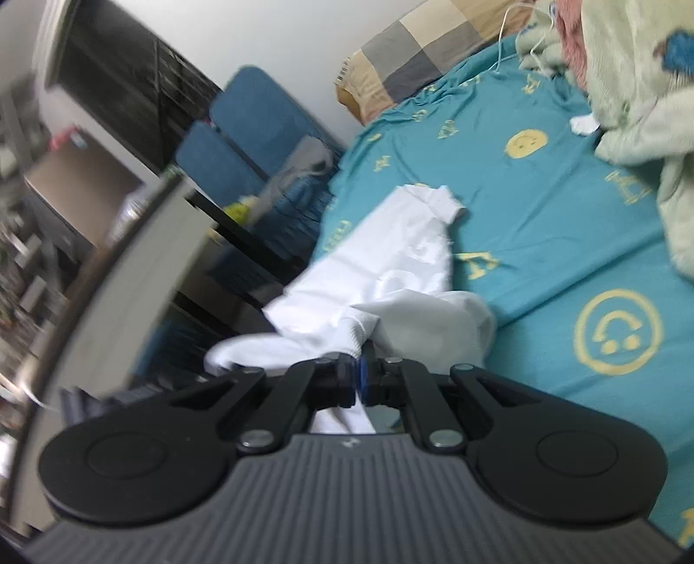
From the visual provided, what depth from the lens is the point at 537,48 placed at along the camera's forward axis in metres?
0.447

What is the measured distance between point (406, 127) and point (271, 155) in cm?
88.0

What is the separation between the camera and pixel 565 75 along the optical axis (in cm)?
40.4

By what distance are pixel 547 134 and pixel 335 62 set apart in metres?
1.033

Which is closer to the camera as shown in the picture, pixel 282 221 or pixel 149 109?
pixel 282 221

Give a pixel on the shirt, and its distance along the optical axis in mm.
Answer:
(391, 269), 361 mm

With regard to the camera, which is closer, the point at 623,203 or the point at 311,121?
the point at 623,203

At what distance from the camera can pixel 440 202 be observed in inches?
15.56

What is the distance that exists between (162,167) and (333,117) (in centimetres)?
126.2

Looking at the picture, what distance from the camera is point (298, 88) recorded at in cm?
123.4

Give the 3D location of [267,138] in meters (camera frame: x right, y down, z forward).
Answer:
(-0.397, -0.604, 1.373)

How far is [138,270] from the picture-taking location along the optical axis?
26.54 inches

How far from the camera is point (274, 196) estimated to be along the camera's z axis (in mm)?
1185

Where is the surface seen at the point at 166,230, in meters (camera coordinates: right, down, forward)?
(-0.503, -0.103, 0.765)

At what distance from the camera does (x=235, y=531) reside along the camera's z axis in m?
0.032

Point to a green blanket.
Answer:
[638,87]

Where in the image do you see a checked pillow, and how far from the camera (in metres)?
(417, 48), 0.789 metres

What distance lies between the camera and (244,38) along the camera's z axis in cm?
106.8

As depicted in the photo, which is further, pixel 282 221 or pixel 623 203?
pixel 282 221

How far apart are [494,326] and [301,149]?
1.258 m
